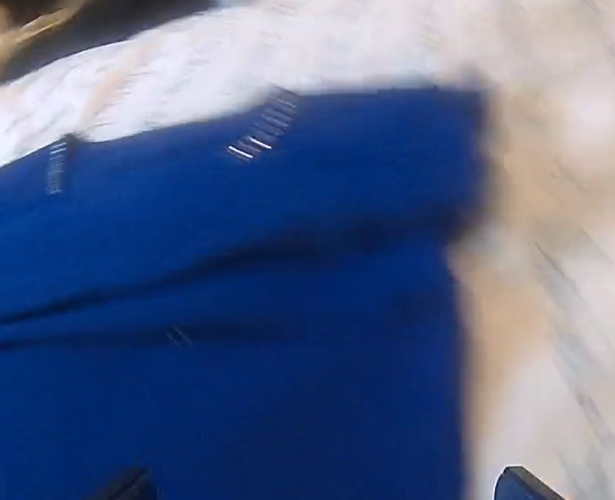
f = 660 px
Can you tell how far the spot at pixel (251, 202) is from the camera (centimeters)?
31.1
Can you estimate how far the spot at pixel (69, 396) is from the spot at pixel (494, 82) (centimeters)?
27.5
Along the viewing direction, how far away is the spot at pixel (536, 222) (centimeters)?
25.2
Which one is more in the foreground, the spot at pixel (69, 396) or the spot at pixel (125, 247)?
spot at pixel (69, 396)
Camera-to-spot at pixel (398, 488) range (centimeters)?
17.4
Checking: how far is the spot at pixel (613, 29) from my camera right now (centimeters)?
38.0
